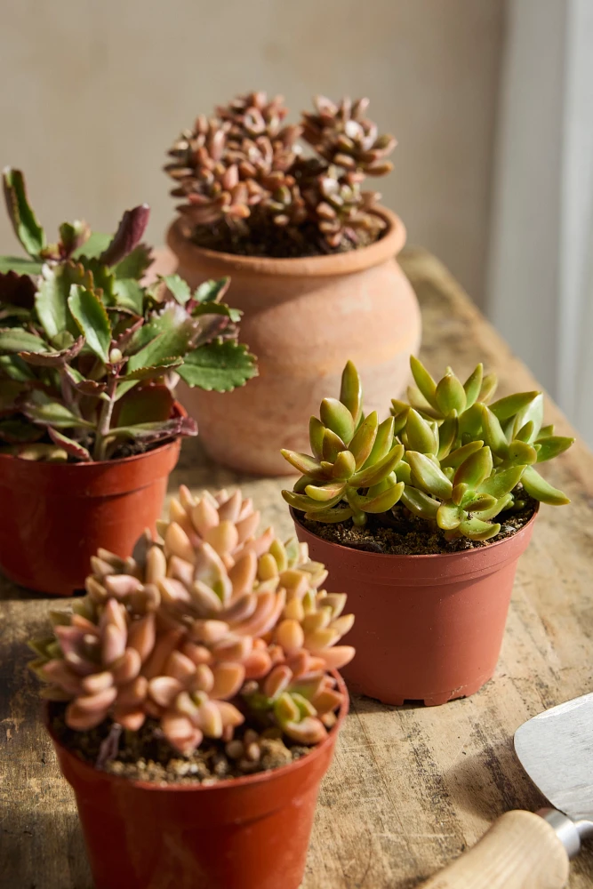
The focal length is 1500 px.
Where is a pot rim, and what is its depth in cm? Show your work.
Pixel: (219, 784)
Endpoints: (77, 768), (333, 739)
Apparent size = √((333 - 77)² + (768 - 739)²) = 258 px
Actual size ≈ 9.1 cm
Depth = focal length × actual size / apparent size = 1500 × 9.1 / 258 = 52.9 cm
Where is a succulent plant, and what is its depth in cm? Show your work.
Pixel: (202, 633)
Endpoints: (34, 649), (351, 617)
Apparent size = √((351 - 34)² + (649 - 617)²) = 319 px
Actual size ≈ 11.5 cm
Depth = focal length × actual size / apparent size = 1500 × 11.5 / 319 = 54.1 cm
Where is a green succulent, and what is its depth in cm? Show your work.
Pixel: (428, 455)
Endpoints: (292, 463), (570, 444)
Apparent size = √((570 - 292)² + (463 - 444)²) = 279 px
Actual size ≈ 12.1 cm
Depth = focal length × actual size / apparent size = 1500 × 12.1 / 279 = 65.1 cm
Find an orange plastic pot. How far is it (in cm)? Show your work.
Pixel: (422, 615)
Endpoints: (349, 608), (506, 617)
Apparent size = √((506 - 349)² + (617 - 608)²) = 157 px
Actual size ≈ 6.9 cm
Depth = focal length × actual size / apparent size = 1500 × 6.9 / 157 = 65.9 cm
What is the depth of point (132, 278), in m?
0.778
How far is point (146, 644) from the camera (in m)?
0.528
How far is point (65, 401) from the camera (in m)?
0.740
